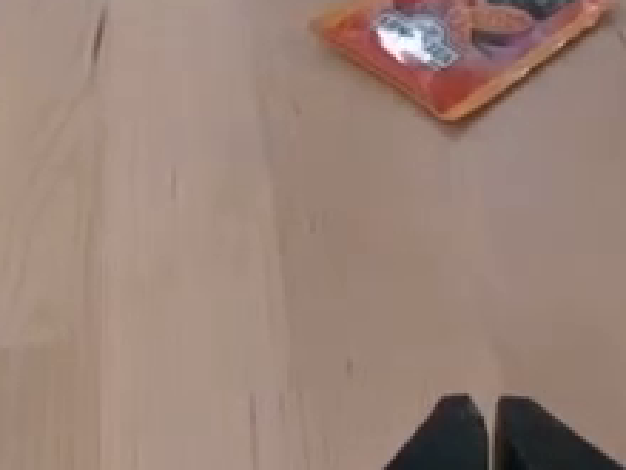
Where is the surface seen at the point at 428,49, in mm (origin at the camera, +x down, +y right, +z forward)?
(-56, 36, 284)

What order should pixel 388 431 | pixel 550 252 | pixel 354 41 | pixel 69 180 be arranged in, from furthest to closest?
pixel 354 41
pixel 69 180
pixel 550 252
pixel 388 431

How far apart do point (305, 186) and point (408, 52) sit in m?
0.058

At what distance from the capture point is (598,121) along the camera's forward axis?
0.855 ft

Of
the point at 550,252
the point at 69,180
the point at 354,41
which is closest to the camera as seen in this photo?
the point at 550,252

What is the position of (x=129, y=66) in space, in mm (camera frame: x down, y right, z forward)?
(-53, -57, 304)

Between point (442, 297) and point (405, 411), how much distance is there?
33mm

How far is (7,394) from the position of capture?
22.6 cm

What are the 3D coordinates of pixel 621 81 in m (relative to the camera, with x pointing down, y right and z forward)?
(-0.045, 0.091, 0.270)

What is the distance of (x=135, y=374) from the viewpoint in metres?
0.224

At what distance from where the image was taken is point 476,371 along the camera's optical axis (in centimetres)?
21.1

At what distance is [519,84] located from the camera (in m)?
0.275

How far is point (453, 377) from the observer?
21.1 cm

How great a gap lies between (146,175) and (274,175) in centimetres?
3.7

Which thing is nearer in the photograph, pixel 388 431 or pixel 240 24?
pixel 388 431

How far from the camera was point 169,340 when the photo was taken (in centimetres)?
22.9

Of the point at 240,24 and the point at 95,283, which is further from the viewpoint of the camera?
the point at 240,24

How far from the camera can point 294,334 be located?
225mm

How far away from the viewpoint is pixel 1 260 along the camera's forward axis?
25.5 cm

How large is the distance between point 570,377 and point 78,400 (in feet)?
0.378

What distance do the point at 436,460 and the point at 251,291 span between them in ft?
0.494

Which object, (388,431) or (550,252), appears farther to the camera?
(550,252)

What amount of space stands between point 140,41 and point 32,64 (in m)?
0.035
